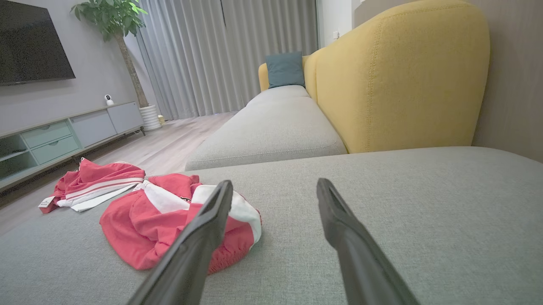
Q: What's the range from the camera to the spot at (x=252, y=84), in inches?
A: 143.2 inches
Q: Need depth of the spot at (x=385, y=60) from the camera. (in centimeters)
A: 48.4 centimeters
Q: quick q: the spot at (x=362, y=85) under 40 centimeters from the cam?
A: No
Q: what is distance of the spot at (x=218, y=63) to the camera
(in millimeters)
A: 3523 millimeters
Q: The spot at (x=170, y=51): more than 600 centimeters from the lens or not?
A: No
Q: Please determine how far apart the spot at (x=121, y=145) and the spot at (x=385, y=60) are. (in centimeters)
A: 313.6 centimeters
